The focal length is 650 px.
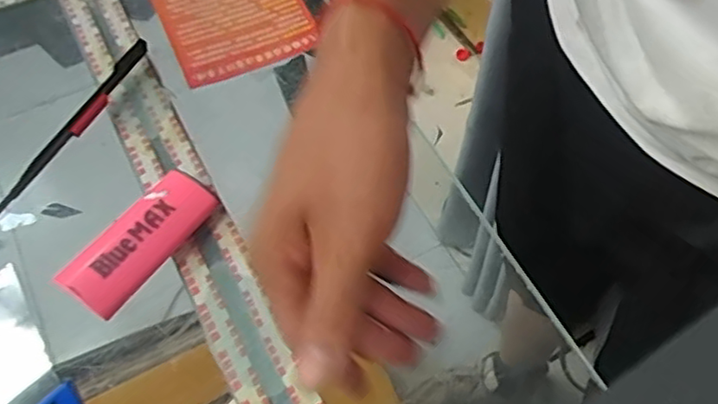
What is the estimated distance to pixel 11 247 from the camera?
1.421 m

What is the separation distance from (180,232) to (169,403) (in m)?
0.373

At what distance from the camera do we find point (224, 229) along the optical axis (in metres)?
0.382

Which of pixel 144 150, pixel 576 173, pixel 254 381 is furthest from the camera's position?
pixel 576 173

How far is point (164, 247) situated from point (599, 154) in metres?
0.316

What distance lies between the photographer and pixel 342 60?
269 millimetres

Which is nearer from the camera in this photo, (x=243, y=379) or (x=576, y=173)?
(x=243, y=379)

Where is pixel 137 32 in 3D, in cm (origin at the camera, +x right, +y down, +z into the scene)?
(-15.0, -11.5, 45.1)

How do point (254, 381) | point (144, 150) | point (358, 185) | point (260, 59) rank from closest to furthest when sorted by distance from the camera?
point (358, 185), point (254, 381), point (144, 150), point (260, 59)

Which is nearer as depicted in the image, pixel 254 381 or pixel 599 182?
pixel 254 381

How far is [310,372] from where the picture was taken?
10.08 inches

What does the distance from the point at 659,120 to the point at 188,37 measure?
31.1cm

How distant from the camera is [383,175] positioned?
25.2 cm

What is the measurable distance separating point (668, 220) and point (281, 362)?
0.270 m

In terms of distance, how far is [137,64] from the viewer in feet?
1.443

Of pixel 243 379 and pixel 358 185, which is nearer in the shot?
pixel 358 185

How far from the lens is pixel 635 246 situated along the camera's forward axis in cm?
47.0

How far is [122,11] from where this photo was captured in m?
0.469

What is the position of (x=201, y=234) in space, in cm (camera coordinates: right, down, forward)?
(-9.1, 1.9, 38.0)

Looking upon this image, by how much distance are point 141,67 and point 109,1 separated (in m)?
0.074

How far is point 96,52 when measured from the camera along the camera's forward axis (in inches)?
17.78

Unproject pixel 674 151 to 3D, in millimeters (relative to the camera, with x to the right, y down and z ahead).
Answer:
(201, -32, 403)

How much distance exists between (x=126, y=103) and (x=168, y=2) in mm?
93
